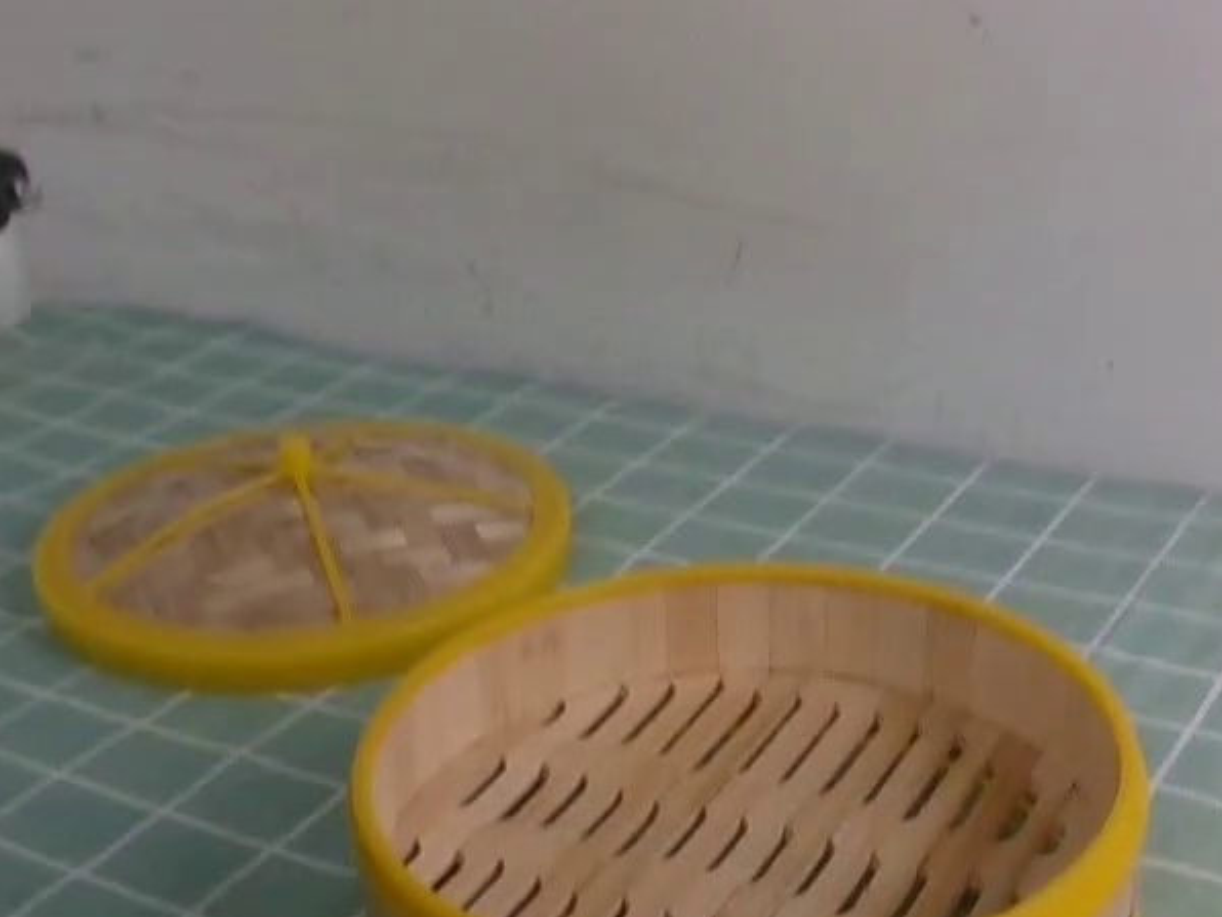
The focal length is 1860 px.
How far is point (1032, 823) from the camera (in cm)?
54.7
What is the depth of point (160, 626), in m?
0.729
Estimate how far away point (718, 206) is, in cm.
88.3
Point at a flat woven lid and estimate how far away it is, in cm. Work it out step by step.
Location: (298, 540)
Edge pixels: (35, 587), (573, 527)
Span in the image = √((573 − 35)² + (587 − 527)²) = 541 px
Physical span ≈ 22.4 cm
Depth = focal length × physical span / span in the image = 1860 × 22.4 / 541 = 77.0 cm
